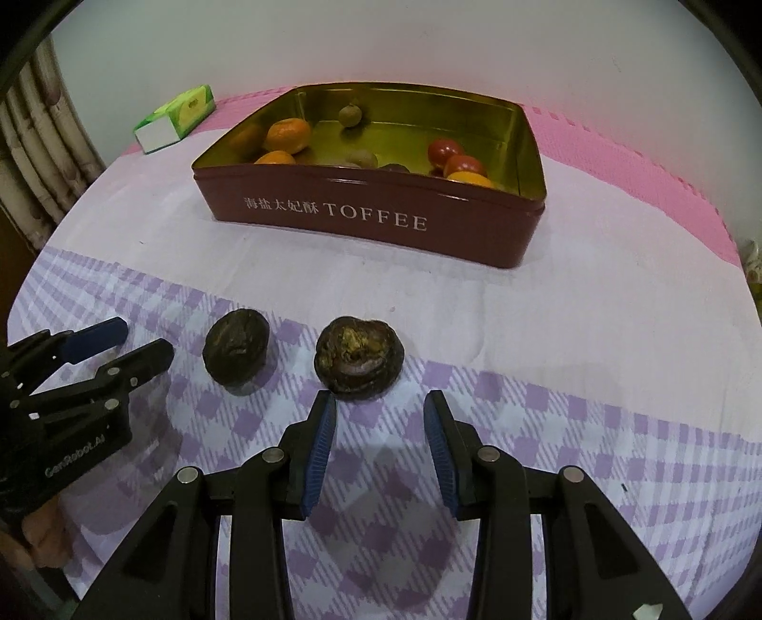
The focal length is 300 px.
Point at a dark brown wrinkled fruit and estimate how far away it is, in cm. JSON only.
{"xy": [358, 356], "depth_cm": 11.6}
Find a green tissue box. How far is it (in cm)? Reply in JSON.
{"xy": [178, 117], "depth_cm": 29.3}
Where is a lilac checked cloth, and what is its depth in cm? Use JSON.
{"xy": [379, 547], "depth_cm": 9.8}
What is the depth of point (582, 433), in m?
0.114
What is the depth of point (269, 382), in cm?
13.6
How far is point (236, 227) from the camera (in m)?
0.192
